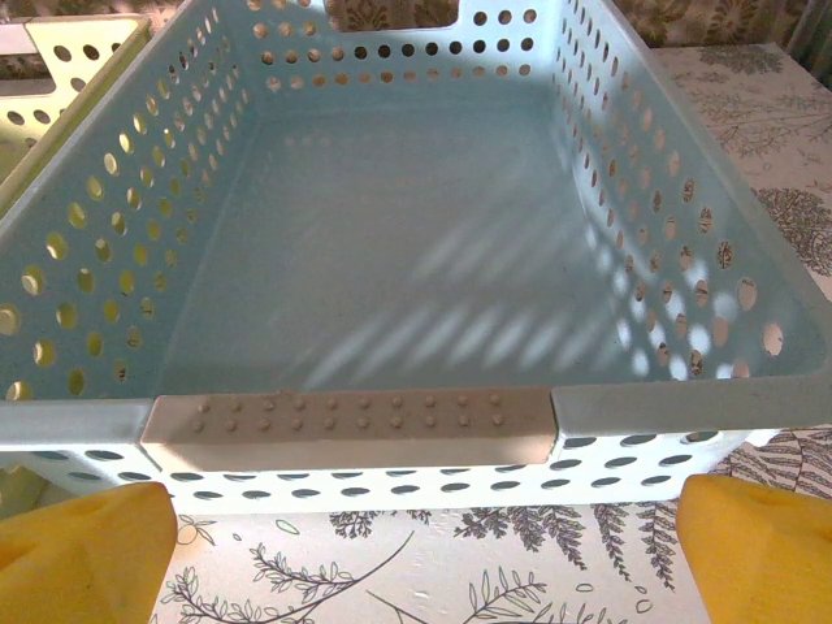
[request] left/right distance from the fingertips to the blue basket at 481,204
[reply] Roughly 3.2 centimeters right.
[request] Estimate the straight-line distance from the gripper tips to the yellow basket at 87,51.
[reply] Approximately 29.4 centimeters.
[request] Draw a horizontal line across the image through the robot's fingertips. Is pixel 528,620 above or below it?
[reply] In the image, pixel 528,620 is below the robot's fingertips.
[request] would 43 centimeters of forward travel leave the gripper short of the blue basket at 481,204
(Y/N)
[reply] N.
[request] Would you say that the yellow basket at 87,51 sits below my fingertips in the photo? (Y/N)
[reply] N.
